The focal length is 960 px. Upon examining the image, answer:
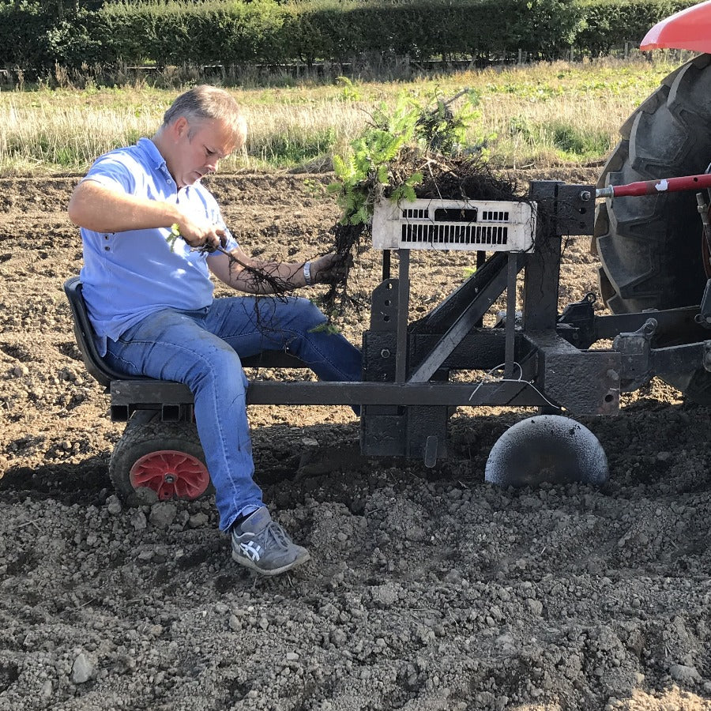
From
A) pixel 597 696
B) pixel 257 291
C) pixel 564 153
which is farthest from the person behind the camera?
pixel 564 153

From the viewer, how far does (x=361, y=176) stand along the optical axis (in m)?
3.40

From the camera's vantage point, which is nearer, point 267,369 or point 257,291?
point 257,291

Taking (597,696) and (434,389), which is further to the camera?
(434,389)

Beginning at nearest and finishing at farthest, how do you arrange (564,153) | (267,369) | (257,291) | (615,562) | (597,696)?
(597,696)
(615,562)
(257,291)
(267,369)
(564,153)

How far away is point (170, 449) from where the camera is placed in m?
3.77

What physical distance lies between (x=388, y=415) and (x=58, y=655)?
1517 mm

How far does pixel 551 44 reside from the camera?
28.6 meters

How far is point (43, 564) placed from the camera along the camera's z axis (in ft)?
11.4

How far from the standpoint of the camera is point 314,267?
4023 mm

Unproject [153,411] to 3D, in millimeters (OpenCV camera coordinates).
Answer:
(-819, 226, 3883)

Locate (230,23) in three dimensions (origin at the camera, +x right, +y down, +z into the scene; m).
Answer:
(-3.63, -9.64, 27.78)

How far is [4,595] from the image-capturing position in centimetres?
328

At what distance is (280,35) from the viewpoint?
27.6 m

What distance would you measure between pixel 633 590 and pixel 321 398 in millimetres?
1312

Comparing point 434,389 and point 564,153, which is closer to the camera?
point 434,389

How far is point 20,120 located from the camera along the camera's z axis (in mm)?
10742

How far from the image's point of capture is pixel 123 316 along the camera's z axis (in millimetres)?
3734

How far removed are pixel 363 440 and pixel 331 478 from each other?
1.06 feet

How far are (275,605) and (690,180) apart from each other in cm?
215

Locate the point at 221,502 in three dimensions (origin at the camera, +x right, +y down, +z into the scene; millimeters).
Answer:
(-483, 528, 3451)

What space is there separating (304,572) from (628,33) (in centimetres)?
2979

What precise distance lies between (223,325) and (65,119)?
7.71 meters
